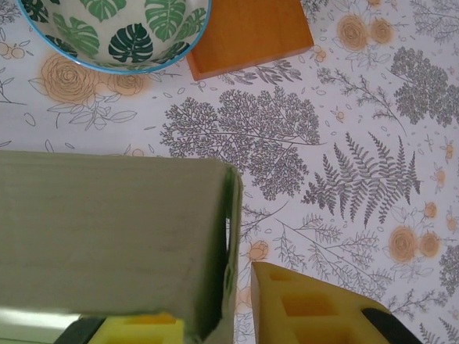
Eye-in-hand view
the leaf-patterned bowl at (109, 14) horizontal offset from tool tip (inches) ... left by 3.7
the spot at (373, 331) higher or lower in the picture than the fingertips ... lower
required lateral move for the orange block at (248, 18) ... right
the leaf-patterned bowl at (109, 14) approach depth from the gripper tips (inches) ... 7.7
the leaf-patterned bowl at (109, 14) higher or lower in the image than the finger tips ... higher
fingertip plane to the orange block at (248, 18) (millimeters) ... 227
